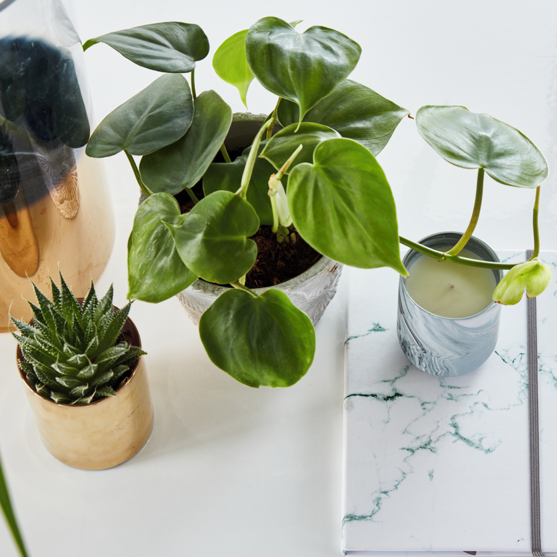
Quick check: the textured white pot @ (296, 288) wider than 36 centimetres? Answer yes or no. No.
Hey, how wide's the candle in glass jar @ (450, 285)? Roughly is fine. Something like 6 centimetres.
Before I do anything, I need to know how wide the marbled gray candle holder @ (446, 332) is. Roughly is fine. 7 centimetres wide.
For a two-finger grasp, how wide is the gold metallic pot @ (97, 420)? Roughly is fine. My estimate is 8 centimetres.
